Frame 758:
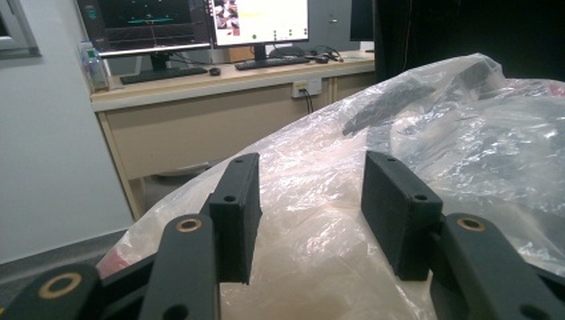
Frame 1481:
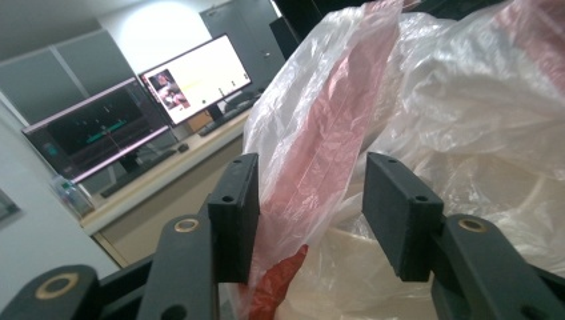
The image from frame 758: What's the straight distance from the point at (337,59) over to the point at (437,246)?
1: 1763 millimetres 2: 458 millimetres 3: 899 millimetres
1: 1763 millimetres
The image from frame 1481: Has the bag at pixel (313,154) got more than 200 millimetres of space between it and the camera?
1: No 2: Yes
1: No
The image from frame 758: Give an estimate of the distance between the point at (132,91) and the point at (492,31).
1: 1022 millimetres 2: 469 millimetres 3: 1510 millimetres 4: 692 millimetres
3: 1510 millimetres
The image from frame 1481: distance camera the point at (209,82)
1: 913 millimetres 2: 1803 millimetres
2: 1803 millimetres
